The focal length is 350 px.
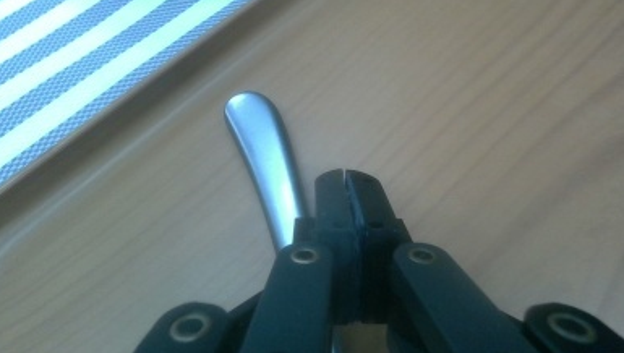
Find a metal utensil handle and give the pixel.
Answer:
(261,146)

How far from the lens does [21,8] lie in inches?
6.15

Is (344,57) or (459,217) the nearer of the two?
(459,217)

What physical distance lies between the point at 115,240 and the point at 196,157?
0.037 m

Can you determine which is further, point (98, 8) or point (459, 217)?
point (98, 8)

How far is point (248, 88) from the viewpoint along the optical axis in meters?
0.134

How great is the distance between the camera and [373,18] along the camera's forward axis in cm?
14.6

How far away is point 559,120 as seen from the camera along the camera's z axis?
12.8 centimetres

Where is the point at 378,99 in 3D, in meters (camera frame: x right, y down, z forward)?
(0.025, -0.029, 0.132)

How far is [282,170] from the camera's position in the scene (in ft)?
0.365

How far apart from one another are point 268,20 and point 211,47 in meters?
0.027

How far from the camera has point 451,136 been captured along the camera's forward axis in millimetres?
126

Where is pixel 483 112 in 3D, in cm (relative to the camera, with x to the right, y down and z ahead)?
(6.3, -2.4, 12.9)

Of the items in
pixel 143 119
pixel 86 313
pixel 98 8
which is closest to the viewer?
pixel 86 313

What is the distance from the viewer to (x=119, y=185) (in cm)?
12.0

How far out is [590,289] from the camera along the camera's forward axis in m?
0.106

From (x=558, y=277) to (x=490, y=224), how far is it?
2.5 centimetres

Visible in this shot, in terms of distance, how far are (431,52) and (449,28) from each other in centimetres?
1.5
